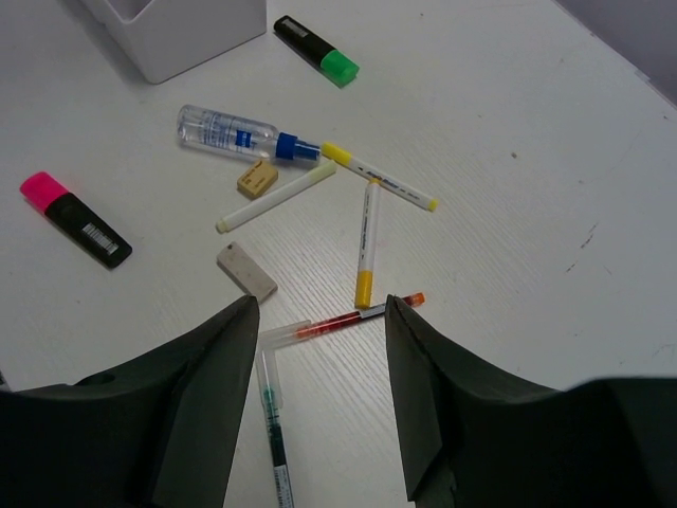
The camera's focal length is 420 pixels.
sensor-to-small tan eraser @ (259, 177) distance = 37cm
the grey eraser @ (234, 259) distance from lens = 34cm
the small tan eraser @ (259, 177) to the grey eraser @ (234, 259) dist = 8cm
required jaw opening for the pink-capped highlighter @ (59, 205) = 3cm
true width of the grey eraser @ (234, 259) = 2cm
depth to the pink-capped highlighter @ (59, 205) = 34cm
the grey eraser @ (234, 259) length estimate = 6cm
